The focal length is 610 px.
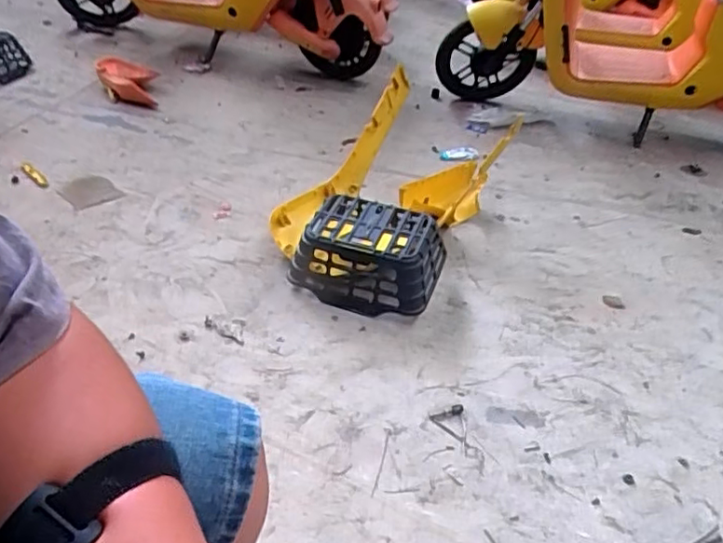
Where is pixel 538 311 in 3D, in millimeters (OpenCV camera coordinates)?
(402, 92, 1397)

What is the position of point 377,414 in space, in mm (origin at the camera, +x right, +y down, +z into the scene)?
(29, 254, 1078)

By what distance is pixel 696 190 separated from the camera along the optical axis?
2049 millimetres

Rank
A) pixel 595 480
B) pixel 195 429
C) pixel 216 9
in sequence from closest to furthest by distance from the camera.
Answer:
pixel 195 429 → pixel 595 480 → pixel 216 9

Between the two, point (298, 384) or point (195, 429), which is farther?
point (298, 384)

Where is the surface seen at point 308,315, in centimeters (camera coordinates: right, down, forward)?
(-10.9, 9.1, 126.5)

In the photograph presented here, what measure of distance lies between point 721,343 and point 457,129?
125.3 centimetres

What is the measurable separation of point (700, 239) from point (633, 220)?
0.189 meters

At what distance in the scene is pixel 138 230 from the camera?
1.459 metres

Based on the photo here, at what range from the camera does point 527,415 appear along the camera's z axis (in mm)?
1118

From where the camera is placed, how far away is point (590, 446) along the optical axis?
1.078 meters

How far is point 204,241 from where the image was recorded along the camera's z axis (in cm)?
145.1

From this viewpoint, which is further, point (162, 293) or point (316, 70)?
point (316, 70)

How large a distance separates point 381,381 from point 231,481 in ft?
2.619

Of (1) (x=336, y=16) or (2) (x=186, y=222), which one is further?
(1) (x=336, y=16)

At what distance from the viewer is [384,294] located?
1280 mm

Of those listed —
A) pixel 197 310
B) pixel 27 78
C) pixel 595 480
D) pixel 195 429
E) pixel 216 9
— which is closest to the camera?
pixel 195 429

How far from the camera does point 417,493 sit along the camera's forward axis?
0.960 meters

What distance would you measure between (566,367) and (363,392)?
1.431 ft

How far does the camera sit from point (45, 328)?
0.983 feet

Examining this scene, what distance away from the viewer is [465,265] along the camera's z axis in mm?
1505

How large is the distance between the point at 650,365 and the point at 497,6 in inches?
56.40

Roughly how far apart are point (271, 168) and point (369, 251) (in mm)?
618
